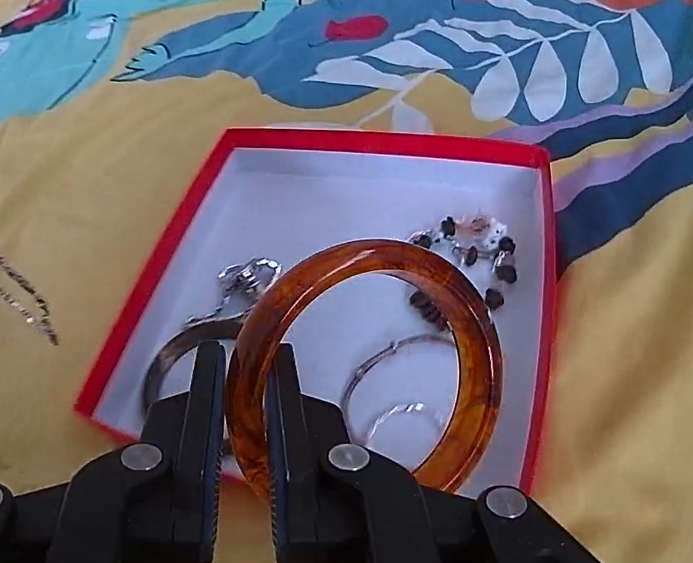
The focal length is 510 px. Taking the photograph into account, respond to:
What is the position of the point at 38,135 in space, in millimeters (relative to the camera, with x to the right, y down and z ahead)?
(-297, -141, 421)

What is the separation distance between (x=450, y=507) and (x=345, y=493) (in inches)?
0.69

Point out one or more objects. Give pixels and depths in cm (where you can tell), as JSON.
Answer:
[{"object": "amber bangle", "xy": [473, 323]}, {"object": "box", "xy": [149, 291], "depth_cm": 26.5}]

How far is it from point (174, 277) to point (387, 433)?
149 mm

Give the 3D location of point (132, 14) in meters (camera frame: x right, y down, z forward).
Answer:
(-0.273, -0.353, 0.569)

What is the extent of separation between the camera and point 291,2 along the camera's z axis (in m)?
0.501

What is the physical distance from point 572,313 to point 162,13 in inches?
22.62

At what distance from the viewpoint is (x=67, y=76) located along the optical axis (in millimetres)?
492

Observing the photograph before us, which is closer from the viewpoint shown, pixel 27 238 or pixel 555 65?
pixel 27 238

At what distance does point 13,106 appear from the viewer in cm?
47.0

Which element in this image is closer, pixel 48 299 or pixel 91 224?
pixel 48 299

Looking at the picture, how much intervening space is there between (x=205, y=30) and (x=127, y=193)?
25.0 cm

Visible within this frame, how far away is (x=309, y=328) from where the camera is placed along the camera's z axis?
27.0cm

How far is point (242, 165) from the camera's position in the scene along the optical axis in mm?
337

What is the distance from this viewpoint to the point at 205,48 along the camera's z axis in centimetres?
46.5

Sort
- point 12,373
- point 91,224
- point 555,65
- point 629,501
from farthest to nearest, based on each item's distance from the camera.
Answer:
point 555,65 → point 91,224 → point 12,373 → point 629,501

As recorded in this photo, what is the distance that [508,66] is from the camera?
1.227 ft

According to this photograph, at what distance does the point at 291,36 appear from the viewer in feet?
1.483
